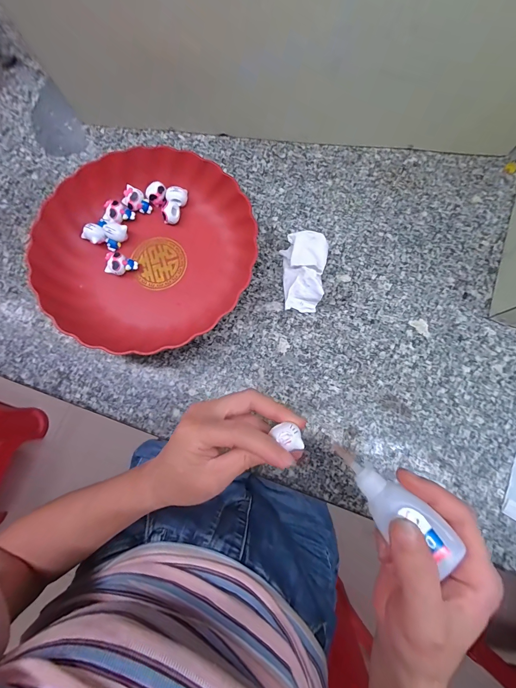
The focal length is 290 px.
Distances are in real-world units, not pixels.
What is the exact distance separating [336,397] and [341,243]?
194 mm

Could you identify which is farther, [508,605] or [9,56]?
[508,605]

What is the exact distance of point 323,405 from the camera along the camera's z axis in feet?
1.064

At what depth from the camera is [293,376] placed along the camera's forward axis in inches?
13.04

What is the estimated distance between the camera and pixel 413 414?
1.051 ft

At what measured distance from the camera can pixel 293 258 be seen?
334 mm

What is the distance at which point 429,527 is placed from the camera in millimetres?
171

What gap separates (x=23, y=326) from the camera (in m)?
0.347

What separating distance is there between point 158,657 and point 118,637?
2.9cm

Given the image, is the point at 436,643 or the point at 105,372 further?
the point at 105,372

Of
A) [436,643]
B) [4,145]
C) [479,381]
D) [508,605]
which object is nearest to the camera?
[436,643]

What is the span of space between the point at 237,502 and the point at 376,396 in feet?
0.785

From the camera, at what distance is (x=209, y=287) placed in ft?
1.150

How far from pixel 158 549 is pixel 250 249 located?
1.103ft

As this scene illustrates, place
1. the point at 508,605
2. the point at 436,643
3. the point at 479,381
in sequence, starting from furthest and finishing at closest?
1. the point at 508,605
2. the point at 479,381
3. the point at 436,643

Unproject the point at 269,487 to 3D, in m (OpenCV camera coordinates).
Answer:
(0.017, 0.218, 0.439)

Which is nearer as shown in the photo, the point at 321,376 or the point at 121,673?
the point at 121,673

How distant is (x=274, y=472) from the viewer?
0.310m

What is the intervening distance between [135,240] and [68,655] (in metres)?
0.376

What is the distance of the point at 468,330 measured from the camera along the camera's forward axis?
340 mm

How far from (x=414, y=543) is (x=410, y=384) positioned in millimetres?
198

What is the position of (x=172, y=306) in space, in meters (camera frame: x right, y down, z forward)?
(-0.104, -0.045, 0.350)

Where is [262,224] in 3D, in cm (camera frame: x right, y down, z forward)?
(0.6, -15.4, 37.3)
